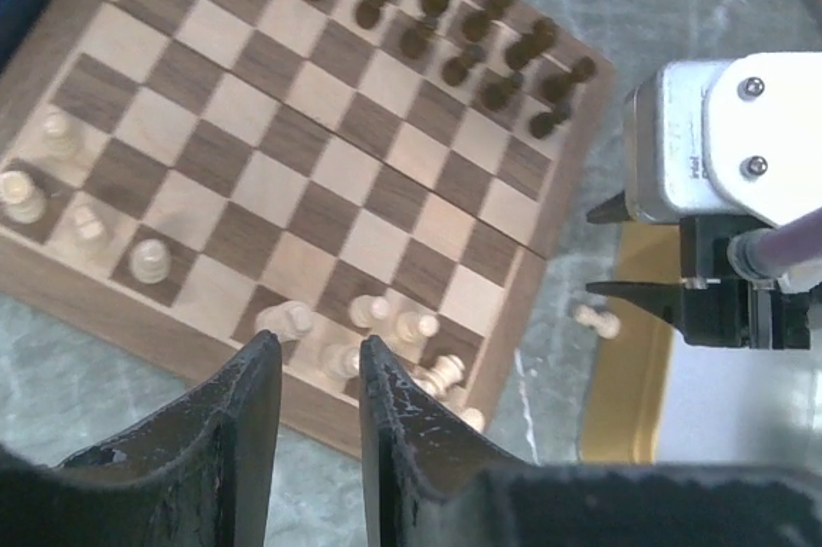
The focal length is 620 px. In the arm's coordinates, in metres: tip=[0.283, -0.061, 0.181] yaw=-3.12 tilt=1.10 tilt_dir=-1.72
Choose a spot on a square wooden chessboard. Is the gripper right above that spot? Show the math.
Square wooden chessboard: at (281, 148)
Where the gripper would land: (233, 363)
Gap right in the image ≈ 0.019 m
Gap up in the image ≈ 0.108 m
Image right, in the arm's axes = (cos(yaw), sin(yaw)) = (cos(-3.12), sin(-3.12)) = (-1.000, -0.022)
Image up, in the arm's axes = (-sin(yaw), cos(yaw)) = (0.022, -1.000)
Move = gap right × image right + gap up × image up = 0.019 × (-1.000, -0.022) + 0.108 × (0.022, -1.000) = (-0.017, -0.108) m
Goal = tip + move = (0.283, -0.061) + (-0.017, -0.108) = (0.266, -0.169) m
Length of the move = √((-0.017)² + (-0.108)²) = 0.109 m
Lined up (within 0.02 m)? 0.109 ≥ 0.02, so no
